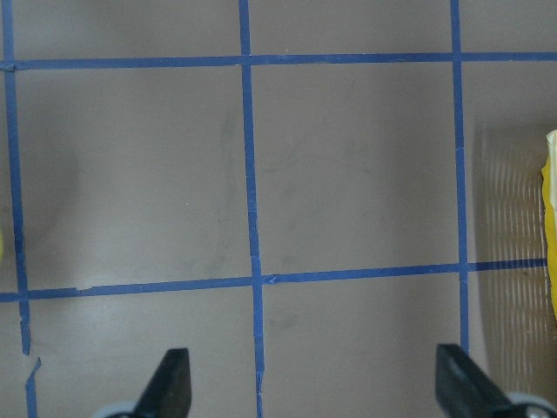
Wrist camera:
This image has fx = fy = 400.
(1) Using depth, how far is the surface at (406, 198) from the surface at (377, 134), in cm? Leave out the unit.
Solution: 7.9
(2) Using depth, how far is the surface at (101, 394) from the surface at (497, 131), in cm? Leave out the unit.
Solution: 52.9
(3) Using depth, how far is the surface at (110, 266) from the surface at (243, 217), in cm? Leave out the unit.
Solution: 15.0
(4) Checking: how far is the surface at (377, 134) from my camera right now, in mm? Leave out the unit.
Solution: 450
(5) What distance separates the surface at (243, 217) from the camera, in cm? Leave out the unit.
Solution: 44.1
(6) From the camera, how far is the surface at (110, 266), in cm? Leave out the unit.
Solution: 43.1
